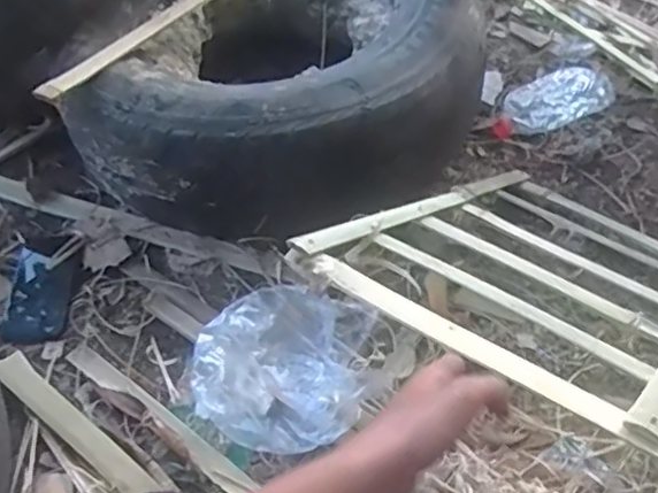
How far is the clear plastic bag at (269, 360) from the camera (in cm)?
74.4
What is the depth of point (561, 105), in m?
1.021
